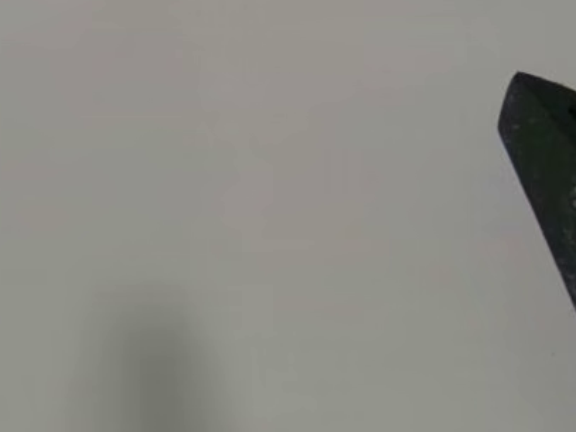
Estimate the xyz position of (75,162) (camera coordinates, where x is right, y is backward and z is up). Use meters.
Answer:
(-0.055, -0.232, 0.014)

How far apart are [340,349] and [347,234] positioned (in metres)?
0.032

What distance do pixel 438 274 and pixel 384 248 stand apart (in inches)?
0.52

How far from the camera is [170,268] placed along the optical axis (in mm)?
216

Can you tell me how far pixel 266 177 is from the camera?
0.239 m

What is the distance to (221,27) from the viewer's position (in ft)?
0.901

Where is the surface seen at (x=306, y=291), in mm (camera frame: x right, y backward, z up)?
(3, -219, -17)

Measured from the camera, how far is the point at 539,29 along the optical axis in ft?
0.974

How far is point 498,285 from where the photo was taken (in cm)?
23.0

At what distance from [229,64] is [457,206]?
74 millimetres

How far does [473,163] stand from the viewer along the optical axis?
25.4cm

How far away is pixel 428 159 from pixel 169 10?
0.089 metres

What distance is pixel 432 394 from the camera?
0.208m

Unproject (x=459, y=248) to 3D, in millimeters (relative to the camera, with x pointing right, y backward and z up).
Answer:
(39, -235, -7)

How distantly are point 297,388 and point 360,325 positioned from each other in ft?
0.075

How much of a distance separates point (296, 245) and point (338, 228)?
13mm

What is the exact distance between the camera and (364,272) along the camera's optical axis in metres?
0.225

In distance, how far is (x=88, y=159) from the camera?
0.233 metres
